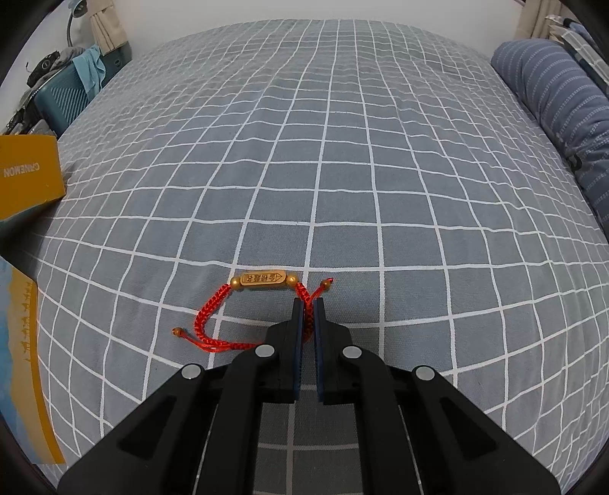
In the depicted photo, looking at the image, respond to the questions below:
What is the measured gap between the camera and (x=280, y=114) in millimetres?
257

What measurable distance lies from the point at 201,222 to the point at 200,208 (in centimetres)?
1.5

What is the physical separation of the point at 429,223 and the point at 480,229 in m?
0.05

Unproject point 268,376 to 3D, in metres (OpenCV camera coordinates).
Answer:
(-0.015, 0.044, 0.071)

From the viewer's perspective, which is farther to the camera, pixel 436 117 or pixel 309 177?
pixel 436 117

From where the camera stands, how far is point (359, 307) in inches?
5.36

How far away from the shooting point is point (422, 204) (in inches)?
7.09

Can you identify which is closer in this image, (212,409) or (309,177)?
(212,409)

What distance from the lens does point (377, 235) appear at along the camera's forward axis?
16.3 centimetres

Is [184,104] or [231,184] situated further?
[184,104]

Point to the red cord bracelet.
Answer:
[213, 324]

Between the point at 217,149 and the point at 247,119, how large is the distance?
66 mm

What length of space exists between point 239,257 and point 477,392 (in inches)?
7.32

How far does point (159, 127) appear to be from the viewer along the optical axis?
0.877ft

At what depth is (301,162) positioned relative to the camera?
20.7cm

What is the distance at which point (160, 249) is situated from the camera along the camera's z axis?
15.8cm

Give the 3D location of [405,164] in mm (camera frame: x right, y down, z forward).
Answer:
(94, -83, 209)

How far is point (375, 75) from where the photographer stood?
1.115 feet
